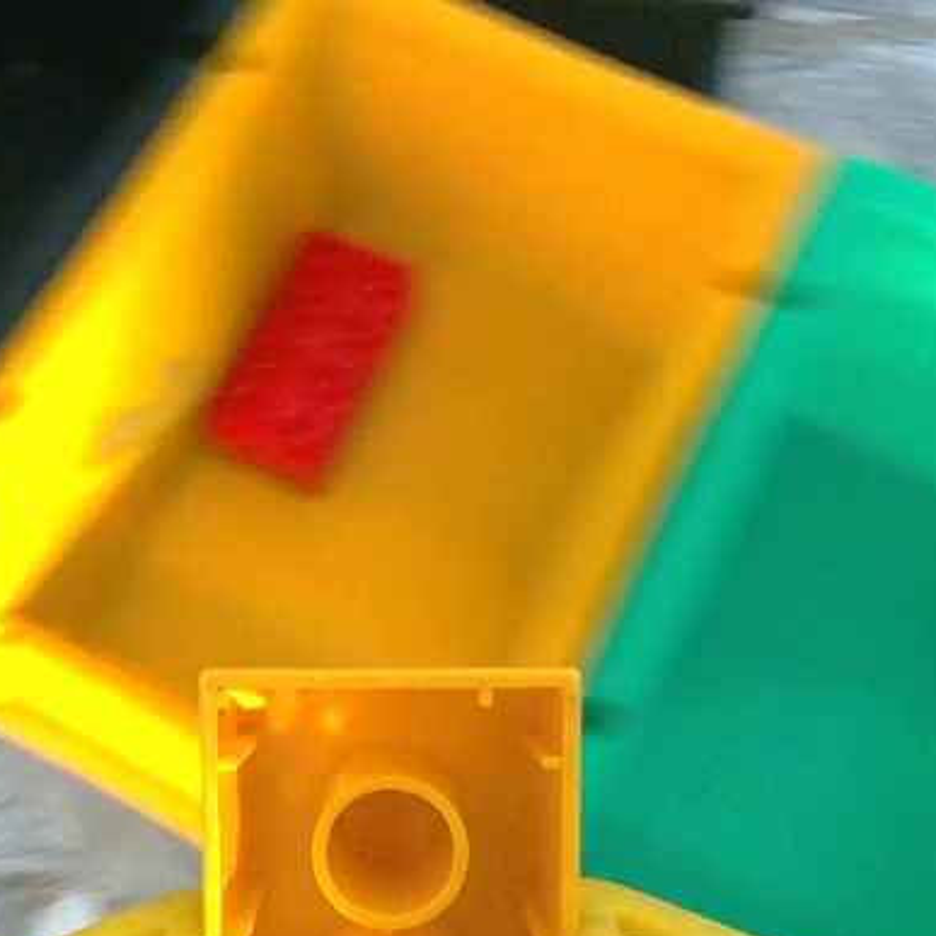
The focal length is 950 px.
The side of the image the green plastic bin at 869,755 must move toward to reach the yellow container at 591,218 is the left.
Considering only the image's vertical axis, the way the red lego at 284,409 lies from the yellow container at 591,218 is down.
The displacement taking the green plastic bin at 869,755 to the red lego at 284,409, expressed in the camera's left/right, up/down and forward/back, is 143 mm left, 86 mm up and 12 mm forward.
